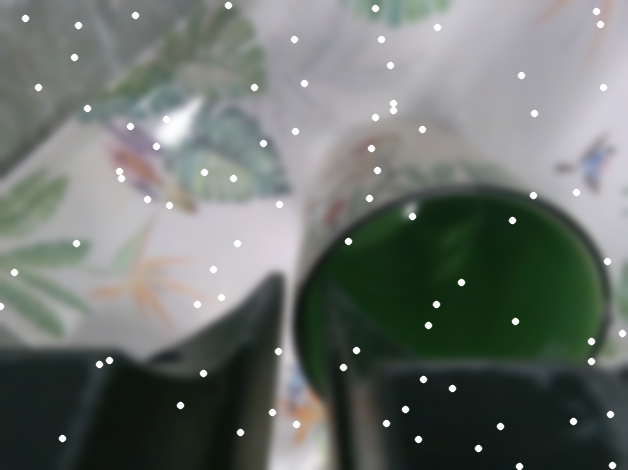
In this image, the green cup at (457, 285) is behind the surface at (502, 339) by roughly 49 mm.
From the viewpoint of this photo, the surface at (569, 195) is 227 mm away.
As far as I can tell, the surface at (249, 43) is 198 mm from the camera.
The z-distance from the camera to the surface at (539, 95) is 205 mm.
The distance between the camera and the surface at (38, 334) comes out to 265 mm.
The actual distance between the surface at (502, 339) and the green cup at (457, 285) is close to 51 mm.
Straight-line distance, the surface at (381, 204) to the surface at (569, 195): 166 mm.
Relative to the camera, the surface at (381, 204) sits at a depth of 118 mm.
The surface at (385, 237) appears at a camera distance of 229 mm.
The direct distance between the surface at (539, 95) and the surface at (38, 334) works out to 327 mm.
